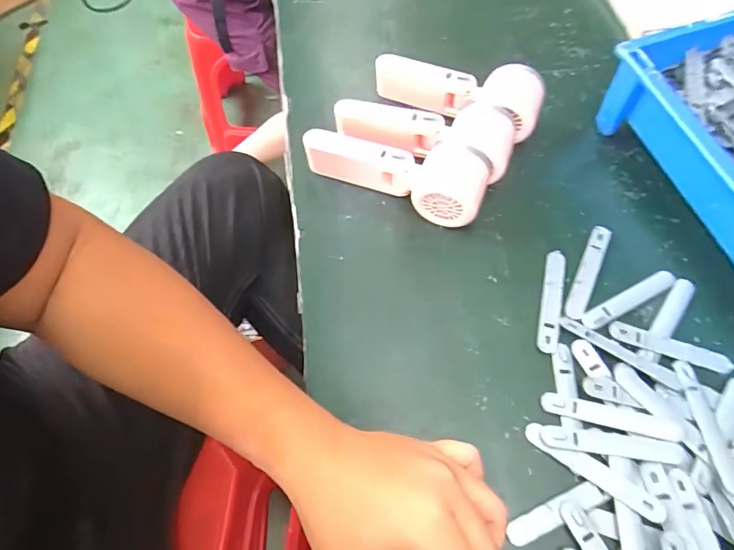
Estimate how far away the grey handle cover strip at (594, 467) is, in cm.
31.2
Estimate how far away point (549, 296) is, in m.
0.373
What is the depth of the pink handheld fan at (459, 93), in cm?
44.8
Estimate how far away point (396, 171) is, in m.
0.380
